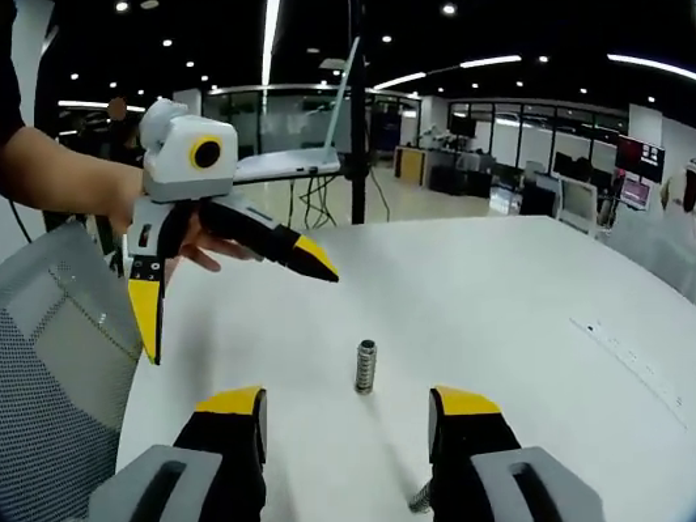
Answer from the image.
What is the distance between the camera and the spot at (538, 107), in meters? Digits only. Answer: 3.900
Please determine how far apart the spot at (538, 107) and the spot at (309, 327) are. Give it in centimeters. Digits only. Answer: 611.2
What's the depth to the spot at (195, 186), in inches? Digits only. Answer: 7.5
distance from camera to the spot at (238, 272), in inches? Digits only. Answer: 16.9
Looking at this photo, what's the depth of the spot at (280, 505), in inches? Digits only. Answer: 5.0
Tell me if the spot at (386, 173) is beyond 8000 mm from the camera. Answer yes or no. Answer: no
